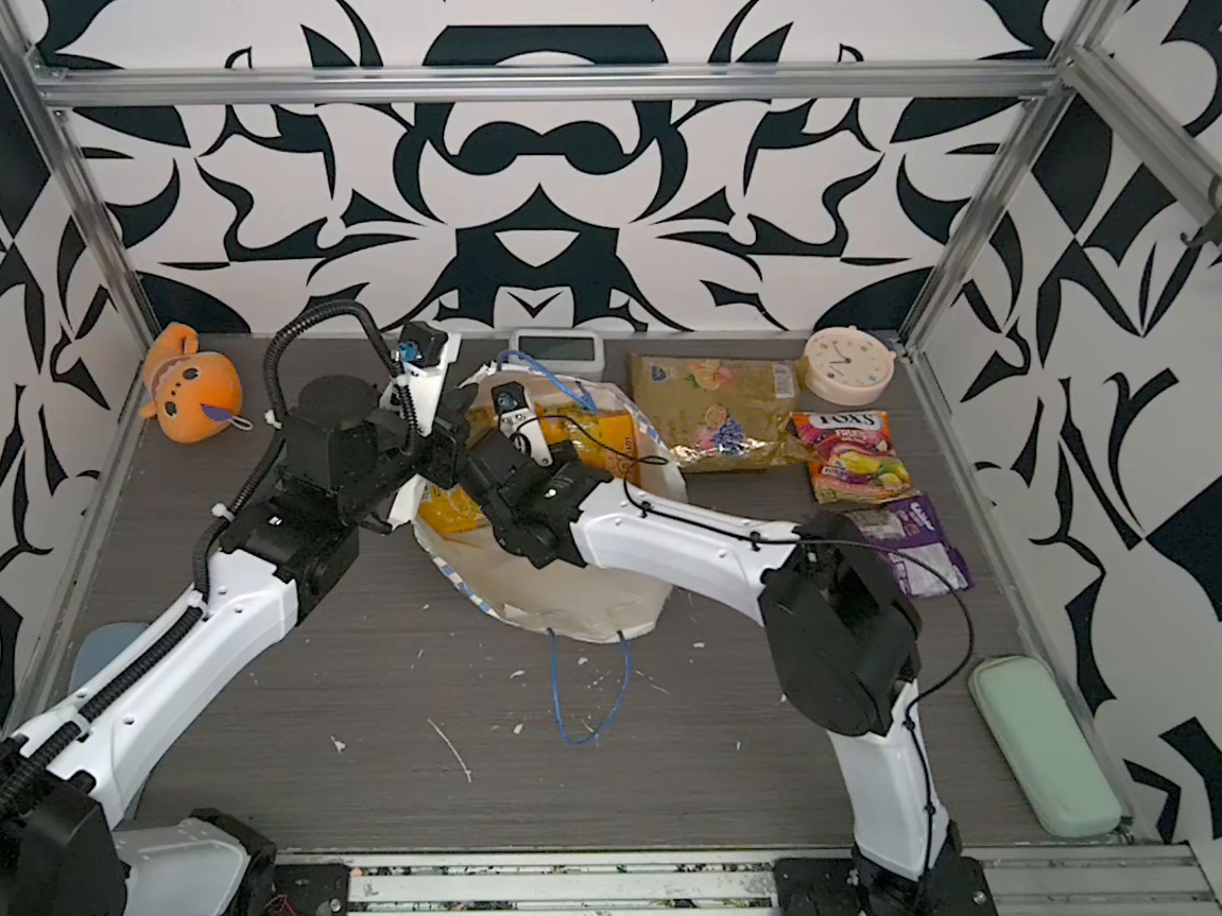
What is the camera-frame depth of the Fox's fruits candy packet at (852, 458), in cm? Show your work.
Opposite edges: (798, 458), (906, 458)
Actual size: about 14.8 cm
Size in pixels = 906 - 798 = 108 px
Focal length: about 800 px
Distance from the camera = focal length * actual size / size in pixels = 800 * 14.8 / 108 = 109.6 cm
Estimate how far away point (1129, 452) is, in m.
0.864
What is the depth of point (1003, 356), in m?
1.074
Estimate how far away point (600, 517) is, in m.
0.644
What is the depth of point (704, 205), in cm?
110.9
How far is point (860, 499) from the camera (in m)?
1.029
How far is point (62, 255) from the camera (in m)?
1.046
